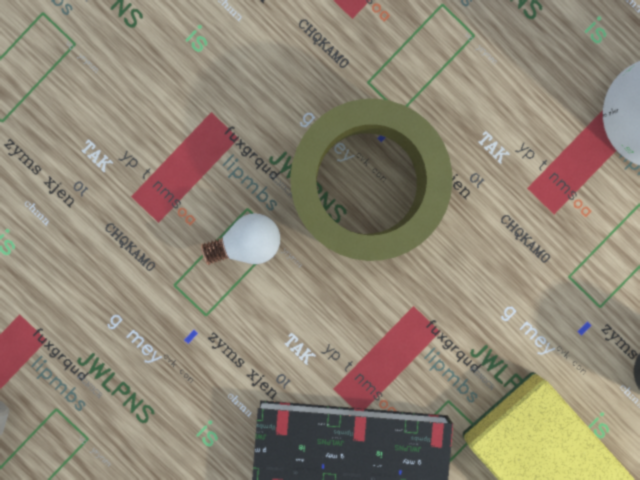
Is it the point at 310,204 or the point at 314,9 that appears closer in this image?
the point at 310,204

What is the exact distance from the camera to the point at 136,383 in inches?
19.95

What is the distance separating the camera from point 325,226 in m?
0.455

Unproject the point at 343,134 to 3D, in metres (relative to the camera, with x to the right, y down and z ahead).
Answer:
(0.017, -0.074, 0.468)

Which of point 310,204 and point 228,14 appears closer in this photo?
point 310,204

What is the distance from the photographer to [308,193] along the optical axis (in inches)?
17.88

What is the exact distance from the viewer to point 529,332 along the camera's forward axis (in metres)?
0.506

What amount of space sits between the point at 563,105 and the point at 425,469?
29.0cm

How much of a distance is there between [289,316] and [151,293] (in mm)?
106

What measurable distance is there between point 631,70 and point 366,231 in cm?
22.0

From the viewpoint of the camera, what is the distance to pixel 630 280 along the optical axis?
1.654 feet

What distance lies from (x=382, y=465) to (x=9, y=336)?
29.8 centimetres

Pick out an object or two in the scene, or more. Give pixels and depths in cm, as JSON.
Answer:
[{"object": "bulb", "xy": [245, 241], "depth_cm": 46.7}]

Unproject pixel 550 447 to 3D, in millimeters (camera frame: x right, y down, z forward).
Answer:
(166, 150, 479)

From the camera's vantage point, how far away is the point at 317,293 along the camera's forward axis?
0.505 metres

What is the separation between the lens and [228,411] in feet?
1.665

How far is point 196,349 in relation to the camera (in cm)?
50.6

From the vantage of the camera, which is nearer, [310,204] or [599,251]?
[310,204]
